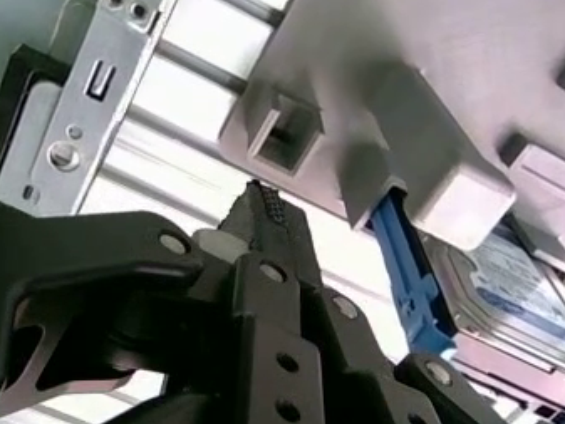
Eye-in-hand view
**Can you tell how far point [24, 155] is from the camera?**
I'd say 7.7 inches.

**Please tell me the depth of the disk near [503, 284] as seen from the camera.**
Close to 12.1 inches.

**What's the depth to point [535, 408]?**
I'd estimate 10.7 inches.

**Which one is farther, camera-wise: point [270, 203] or the holder near [438, 24]?**
The holder near [438, 24] sits farther back.

**Estimate the camera's range to point [361, 113].**
Around 14.4 inches.

